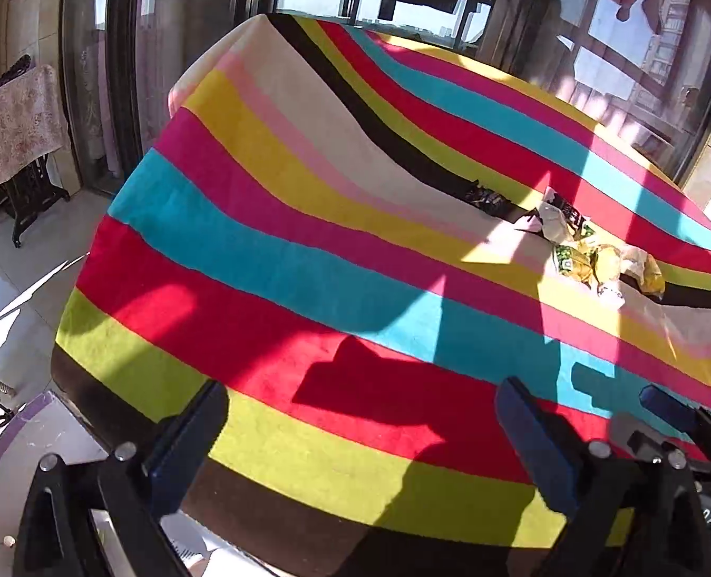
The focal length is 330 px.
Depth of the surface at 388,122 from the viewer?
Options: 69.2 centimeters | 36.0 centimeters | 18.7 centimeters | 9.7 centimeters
36.0 centimeters

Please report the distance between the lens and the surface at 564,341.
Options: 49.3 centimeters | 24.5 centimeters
24.5 centimeters

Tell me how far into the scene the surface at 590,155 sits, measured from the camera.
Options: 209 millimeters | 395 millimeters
395 millimeters

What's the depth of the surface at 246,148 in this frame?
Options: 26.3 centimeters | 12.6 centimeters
26.3 centimeters

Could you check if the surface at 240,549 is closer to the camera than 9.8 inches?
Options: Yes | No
Yes

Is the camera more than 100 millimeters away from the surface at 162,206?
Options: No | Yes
Yes

